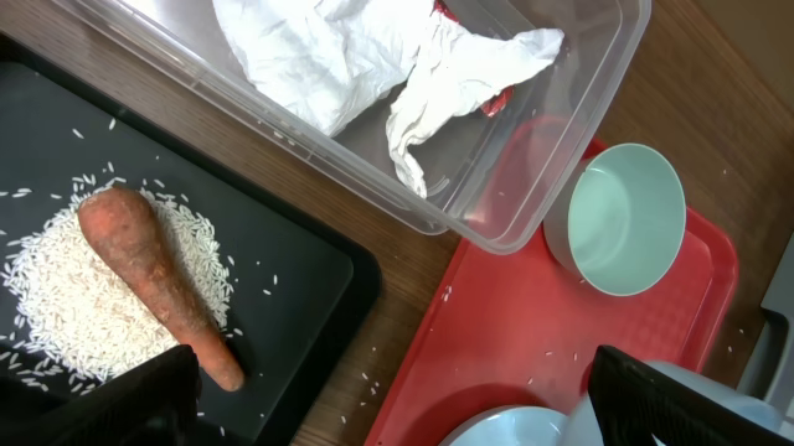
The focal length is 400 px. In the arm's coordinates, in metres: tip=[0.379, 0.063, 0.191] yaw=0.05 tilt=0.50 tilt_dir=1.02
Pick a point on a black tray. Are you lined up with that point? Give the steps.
Black tray: at (299, 322)
Going straight down, the gripper lands at: (312, 258)
Error right in the image ≈ -0.008 m
Error up in the image ≈ -0.047 m
Image right, in the arm's axes = (cos(yaw), sin(yaw)) = (cos(0.05), sin(0.05)) = (0.999, 0.050)
Image up, in the arm's axes = (-sin(yaw), cos(yaw)) = (-0.050, 0.999)
Move = error right × image right + error up × image up = -0.008 × (0.999, 0.050) + (-0.047) × (-0.050, 0.999) = (-0.006, -0.047) m
Target = tip + move = (0.379, 0.063) + (-0.006, -0.047) = (0.373, 0.016) m
Length of the move = √((-0.006)² + (-0.047)²) = 0.047 m
Lined up (within 0.02 m)? 0.047 ≥ 0.02, so no
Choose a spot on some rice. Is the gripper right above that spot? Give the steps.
Rice: at (97, 332)
Going straight down, the gripper lands at: (312, 258)
Error right in the image ≈ -0.131 m
Error up in the image ≈ -0.043 m
Image right, in the arm's axes = (cos(yaw), sin(yaw)) = (cos(0.05), sin(0.05)) = (0.999, 0.050)
Image up, in the arm's axes = (-sin(yaw), cos(yaw)) = (-0.050, 0.999)
Move = error right × image right + error up × image up = -0.131 × (0.999, 0.050) + (-0.043) × (-0.050, 0.999) = (-0.129, -0.050) m
Target = tip + move = (0.379, 0.063) + (-0.129, -0.050) = (0.250, 0.013) m
Length of the move = √((-0.129)² + (-0.050)²) = 0.138 m
Lined up (within 0.02 m)? 0.138 ≥ 0.02, so no
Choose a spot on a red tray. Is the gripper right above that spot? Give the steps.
Red tray: at (509, 338)
Going straight down, the gripper lands at: (312, 258)
Error right in the image ≈ 0.164 m
Error up in the image ≈ -0.073 m
Image right, in the arm's axes = (cos(yaw), sin(yaw)) = (cos(0.05), sin(0.05)) = (0.999, 0.050)
Image up, in the arm's axes = (-sin(yaw), cos(yaw)) = (-0.050, 0.999)
Move = error right × image right + error up × image up = 0.164 × (0.999, 0.050) + (-0.073) × (-0.050, 0.999) = (0.167, -0.065) m
Target = tip + move = (0.379, 0.063) + (0.167, -0.065) = (0.546, -0.002) m
Length of the move = √(0.167² + (-0.065)²) = 0.179 m
Lined up (within 0.02 m)? 0.179 ≥ 0.02, so no
